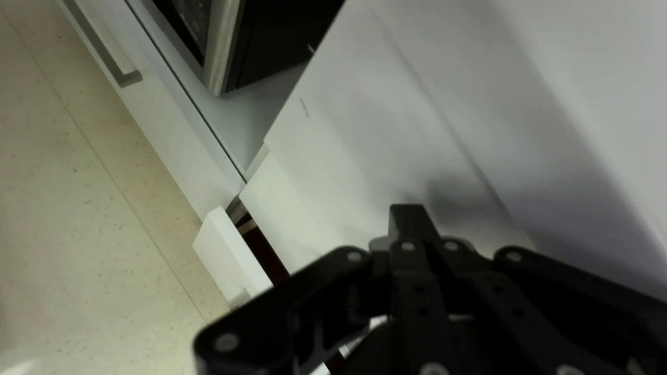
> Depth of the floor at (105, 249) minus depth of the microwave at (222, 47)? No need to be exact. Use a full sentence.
Seen from the camera, the floor at (105, 249) lies further off than the microwave at (222, 47) by about 41 centimetres.
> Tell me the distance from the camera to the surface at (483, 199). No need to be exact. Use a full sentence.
The distance between the lens and the surface at (483, 199) is 15 centimetres.
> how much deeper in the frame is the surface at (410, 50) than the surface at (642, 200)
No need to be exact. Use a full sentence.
How much farther the surface at (410, 50) is than the surface at (642, 200) from the camera: 3 centimetres.
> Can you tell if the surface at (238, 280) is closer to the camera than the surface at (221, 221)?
No
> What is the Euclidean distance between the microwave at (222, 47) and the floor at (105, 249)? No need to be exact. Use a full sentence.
The vector from the microwave at (222, 47) to the floor at (105, 249) has a length of 62 centimetres.
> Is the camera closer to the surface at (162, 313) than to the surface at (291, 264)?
No
